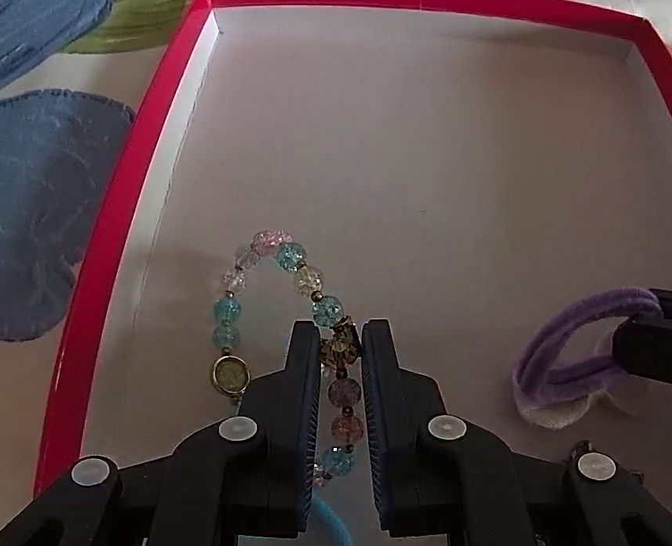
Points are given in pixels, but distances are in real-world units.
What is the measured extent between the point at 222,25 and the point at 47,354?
0.156m

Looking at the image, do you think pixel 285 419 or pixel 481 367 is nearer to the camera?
pixel 285 419

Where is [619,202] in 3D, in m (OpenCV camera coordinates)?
(0.108, -0.024, 0.161)

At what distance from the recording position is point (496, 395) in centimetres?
13.4

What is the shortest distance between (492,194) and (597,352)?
6.7 cm

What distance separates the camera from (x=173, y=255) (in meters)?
0.152

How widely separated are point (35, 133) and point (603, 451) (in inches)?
8.92

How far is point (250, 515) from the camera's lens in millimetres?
71

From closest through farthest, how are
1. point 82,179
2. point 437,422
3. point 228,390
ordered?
point 437,422 < point 228,390 < point 82,179

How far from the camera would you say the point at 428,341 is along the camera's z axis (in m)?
0.142

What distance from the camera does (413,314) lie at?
0.146 meters

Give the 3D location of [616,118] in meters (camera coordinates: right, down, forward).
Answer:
(0.122, -0.064, 0.177)

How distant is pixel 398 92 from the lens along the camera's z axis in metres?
0.181

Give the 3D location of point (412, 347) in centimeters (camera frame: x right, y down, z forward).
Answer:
(2.2, 2.2, 14.1)

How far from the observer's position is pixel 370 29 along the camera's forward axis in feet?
0.631

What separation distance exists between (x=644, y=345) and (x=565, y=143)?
93 mm

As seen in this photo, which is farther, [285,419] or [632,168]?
[632,168]

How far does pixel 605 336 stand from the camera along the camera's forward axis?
0.139m

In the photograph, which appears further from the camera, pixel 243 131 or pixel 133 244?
pixel 243 131

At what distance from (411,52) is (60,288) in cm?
16.6

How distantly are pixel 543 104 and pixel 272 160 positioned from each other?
11.4 cm

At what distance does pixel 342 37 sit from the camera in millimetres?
193

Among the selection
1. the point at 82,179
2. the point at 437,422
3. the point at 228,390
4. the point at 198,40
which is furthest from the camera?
the point at 198,40
